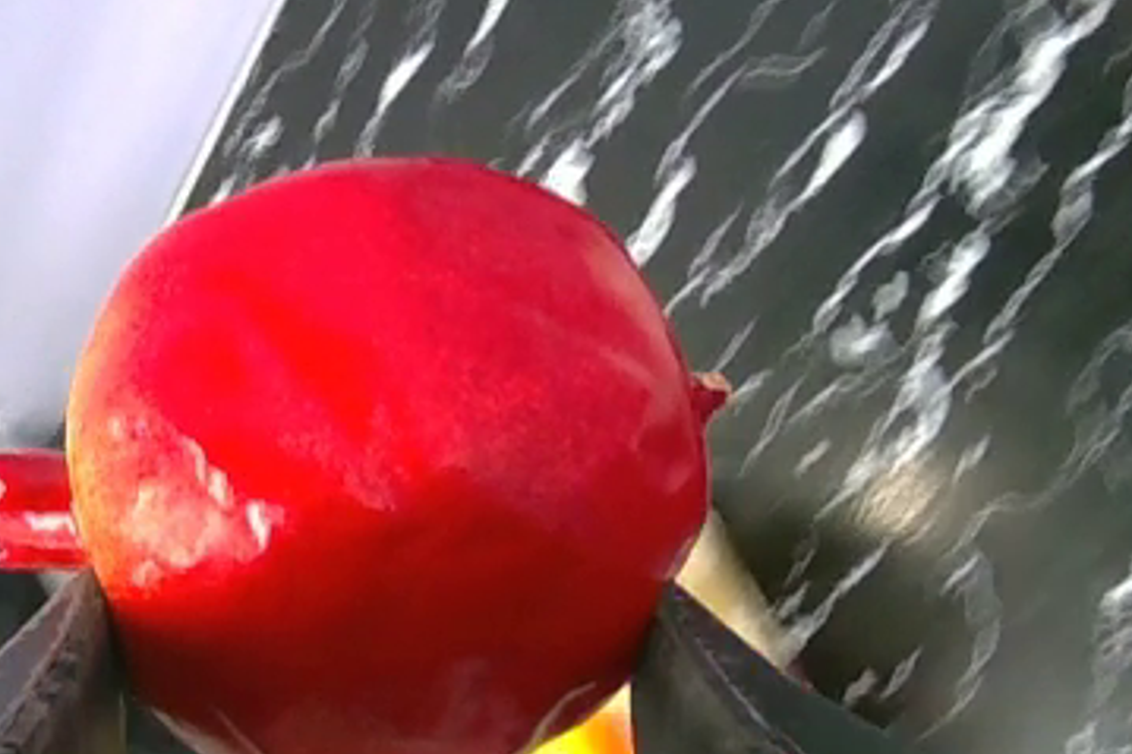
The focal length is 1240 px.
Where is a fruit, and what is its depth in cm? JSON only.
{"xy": [383, 452], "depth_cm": 11.5}
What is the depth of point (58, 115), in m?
0.735
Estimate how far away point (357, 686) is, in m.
0.123
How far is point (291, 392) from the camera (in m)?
0.117
